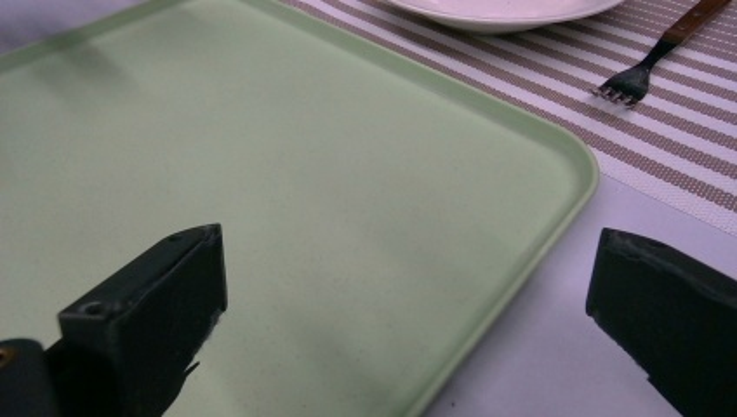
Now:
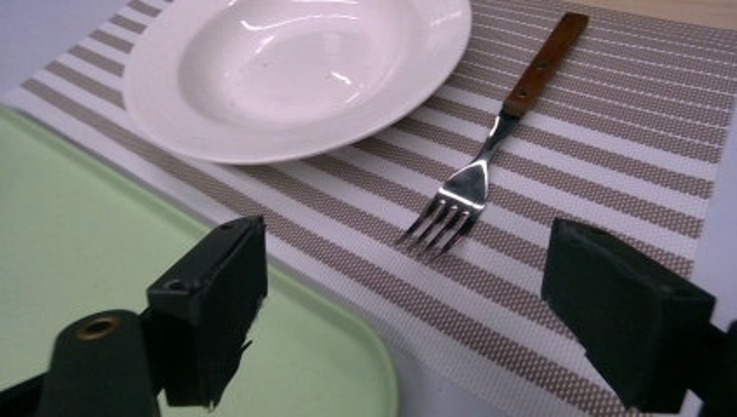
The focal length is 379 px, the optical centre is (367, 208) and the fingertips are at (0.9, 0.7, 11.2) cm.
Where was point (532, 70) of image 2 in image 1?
[689, 15]
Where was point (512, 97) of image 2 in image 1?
[671, 29]
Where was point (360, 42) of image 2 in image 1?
out of view
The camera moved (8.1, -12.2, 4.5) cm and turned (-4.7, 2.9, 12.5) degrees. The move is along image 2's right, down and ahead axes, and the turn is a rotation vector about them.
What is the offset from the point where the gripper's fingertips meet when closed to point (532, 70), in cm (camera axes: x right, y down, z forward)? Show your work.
In image 1: (689, 15)
Lens distortion: small
Corrected for the turn = (689, 15) rotated by (4.7, -2.9, -12.5) degrees = (621, -83)
Disparity in y = -83 - 70 = -153 px
Pixels from centre = -83 - 208 = -291 px
Depth = (focal length · move down - pixels from centre · move ahead) / disparity = (379 · (-12.2) - (-291) · 4.5) / (-153) = (-4623.8 - (-1309.5)) / (-153) = -3314.3 / (-153) = 21.7 cm
Right of the camera = (x - centre x) · depth / focal length = (532 - 367) · 21.7 / 379 = 9.4 cm
Down from the camera = (y - centre y) · depth / focal length = (70 - 208) · 21.7 / 379 = -7.9 cm
From the fingertips = (right, down, depth) - fingertips = (9.4, -7.9, 21.7) - (0.9, 0.7, 11.2) = (8.5, -8.6, 10.5) cm
Between the fingers? no
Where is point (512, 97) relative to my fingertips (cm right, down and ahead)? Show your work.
In image 1: (671, 29)
Lens distortion: small
Corrected for the turn = (671, 29) rotated by (4.7, -2.9, -12.5) degrees = (606, -65)
Disparity in y = -65 - 97 = -162 px
Pixels from centre = -65 - 208 = -273 px
Depth = (focal length · move down - pixels from centre · move ahead) / disparity = (379 · (-12.2) - (-273) · 4.5) / (-162) = (-4623.8 - (-1228.5)) / (-162) = -3395.3 / (-162) = 21.0 cm
Right of the camera = (x - centre x) · depth / focal length = (512 - 367) · 21.0 / 379 = 8.0 cm
Down from the camera = (y - centre y) · depth / focal length = (97 - 208) · 21.0 / 379 = -6.2 cm
From the fingertips = (right, down, depth) - fingertips = (8.0, -6.2, 21.0) - (0.9, 0.7, 11.2) = (7.1, -6.9, 9.8) cm
Between the fingers? no
